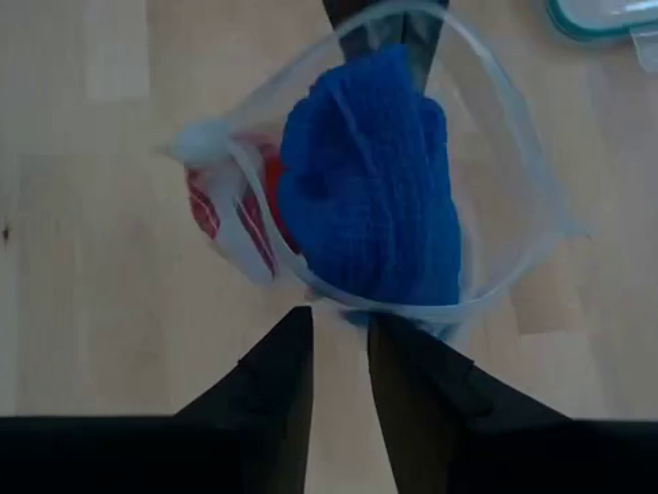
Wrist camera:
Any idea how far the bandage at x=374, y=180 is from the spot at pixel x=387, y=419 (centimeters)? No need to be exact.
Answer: about 5 centimetres
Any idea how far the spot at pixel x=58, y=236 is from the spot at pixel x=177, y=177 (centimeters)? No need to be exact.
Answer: about 8 centimetres
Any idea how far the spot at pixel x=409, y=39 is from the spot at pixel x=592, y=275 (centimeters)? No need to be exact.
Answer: about 24 centimetres
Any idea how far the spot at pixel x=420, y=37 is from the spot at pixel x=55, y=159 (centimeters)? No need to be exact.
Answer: about 26 centimetres
